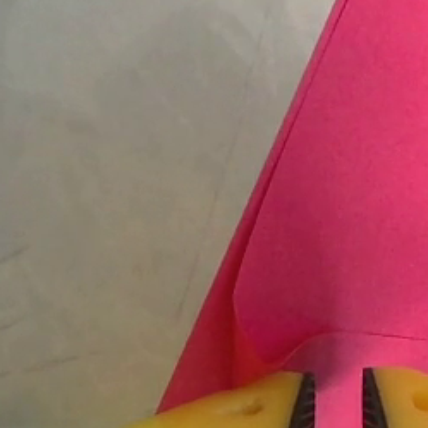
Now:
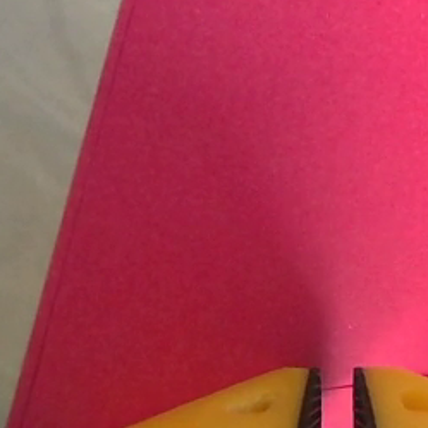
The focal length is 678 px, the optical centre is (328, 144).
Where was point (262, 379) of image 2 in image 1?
moved
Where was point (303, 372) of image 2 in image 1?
on the gripper
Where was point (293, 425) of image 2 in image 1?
on the gripper
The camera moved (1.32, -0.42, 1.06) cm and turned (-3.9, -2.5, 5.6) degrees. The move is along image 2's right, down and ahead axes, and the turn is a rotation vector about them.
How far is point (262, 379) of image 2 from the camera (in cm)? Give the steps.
Same point in image 1: it moved, so can't triangulate
Depth ~ 8.3 cm
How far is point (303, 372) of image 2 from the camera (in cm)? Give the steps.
Same point in image 1: it moves with the camera, so can't triangulate
Depth ~ 8.6 cm
